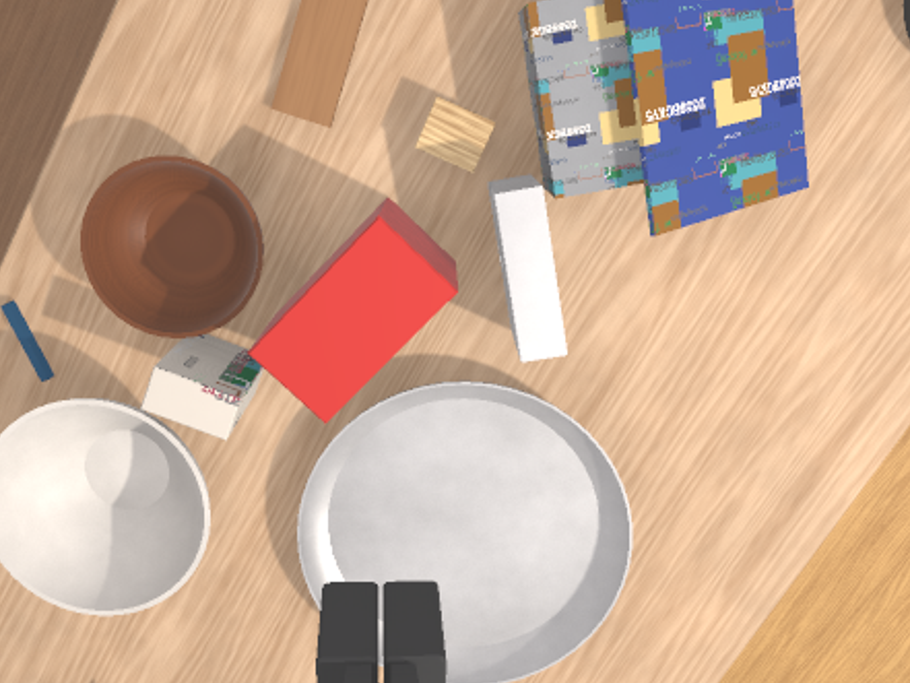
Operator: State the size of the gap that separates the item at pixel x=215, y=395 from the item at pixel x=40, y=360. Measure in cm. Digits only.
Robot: 8
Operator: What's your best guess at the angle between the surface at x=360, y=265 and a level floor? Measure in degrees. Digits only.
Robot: 0
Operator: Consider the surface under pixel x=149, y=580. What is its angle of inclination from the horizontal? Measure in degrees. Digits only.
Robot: 63
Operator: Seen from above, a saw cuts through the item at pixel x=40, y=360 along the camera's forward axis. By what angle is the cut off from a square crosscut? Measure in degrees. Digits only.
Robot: 67
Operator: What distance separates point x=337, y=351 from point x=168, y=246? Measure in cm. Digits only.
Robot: 14
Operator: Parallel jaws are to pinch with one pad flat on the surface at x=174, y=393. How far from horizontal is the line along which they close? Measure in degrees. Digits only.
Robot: 90
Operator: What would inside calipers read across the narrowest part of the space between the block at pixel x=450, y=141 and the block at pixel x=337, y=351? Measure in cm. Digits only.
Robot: 3
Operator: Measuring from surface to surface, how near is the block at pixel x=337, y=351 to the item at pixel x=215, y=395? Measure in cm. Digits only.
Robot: 2
